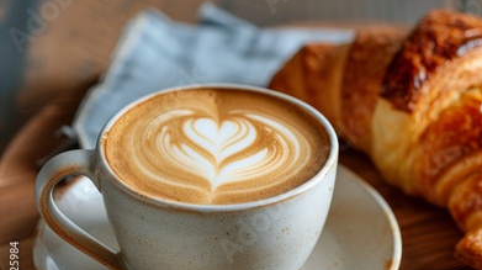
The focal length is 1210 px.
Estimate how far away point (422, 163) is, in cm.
57.2
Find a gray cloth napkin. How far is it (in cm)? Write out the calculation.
Location: (189, 59)
Edge pixels: (80, 106), (351, 32)
Apparent size = √((351 - 80)² + (106 - 32)²) = 281 px
True size ≈ 16.3 cm
Depth = focal length × true size / apparent size = 1210 × 16.3 / 281 = 70.2 cm
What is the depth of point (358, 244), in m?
0.52
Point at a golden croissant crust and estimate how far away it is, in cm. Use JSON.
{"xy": [457, 130], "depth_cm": 56.3}
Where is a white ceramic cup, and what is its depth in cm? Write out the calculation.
Location: (196, 231)
Edge pixels: (41, 213), (317, 238)
Apparent size = √((317 - 41)² + (238 - 213)²) = 277 px
True size ≈ 10.6 cm
Depth = focal length × true size / apparent size = 1210 × 10.6 / 277 = 46.3 cm
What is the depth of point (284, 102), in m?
0.51
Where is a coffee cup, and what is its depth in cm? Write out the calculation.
Location: (204, 191)
Edge pixels: (41, 211), (334, 176)
Apparent size = √((334 - 41)² + (211 - 176)²) = 295 px
True size ≈ 11.5 cm
Depth = focal length × true size / apparent size = 1210 × 11.5 / 295 = 47.2 cm
